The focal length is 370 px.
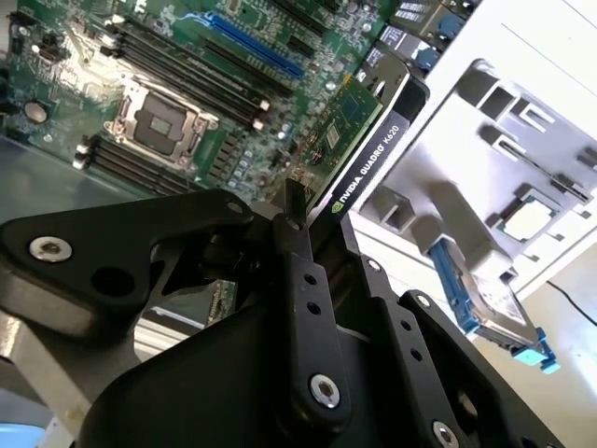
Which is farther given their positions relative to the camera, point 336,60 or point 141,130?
point 141,130

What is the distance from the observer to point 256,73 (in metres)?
0.346

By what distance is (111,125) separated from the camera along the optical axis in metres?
0.375

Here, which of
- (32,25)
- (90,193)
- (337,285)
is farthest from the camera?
(90,193)

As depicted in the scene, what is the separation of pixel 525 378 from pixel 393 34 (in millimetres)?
2337

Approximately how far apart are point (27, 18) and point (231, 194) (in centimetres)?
35.3

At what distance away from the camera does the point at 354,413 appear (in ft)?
0.225

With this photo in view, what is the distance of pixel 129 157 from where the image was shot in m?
0.393

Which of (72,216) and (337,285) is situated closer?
(72,216)

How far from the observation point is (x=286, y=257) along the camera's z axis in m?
0.095

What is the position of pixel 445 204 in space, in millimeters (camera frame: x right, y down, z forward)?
(164, -20, 408)

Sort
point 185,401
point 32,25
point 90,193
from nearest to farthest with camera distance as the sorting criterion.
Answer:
point 185,401 < point 32,25 < point 90,193

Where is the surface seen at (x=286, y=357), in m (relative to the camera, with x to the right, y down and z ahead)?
(-0.002, 0.024, 0.067)

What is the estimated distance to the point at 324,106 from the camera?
364 millimetres

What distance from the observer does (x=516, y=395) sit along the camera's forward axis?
8.6cm

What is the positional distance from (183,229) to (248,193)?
0.331 meters

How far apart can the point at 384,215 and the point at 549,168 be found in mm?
194

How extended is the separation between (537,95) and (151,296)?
0.429m

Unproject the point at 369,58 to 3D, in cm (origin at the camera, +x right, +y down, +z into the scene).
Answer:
(6.5, -14.7, 32.8)

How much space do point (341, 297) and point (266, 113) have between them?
0.913 feet

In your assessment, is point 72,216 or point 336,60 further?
point 336,60

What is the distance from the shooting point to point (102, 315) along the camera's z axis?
2.42 inches

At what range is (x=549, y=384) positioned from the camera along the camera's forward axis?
207.8 cm
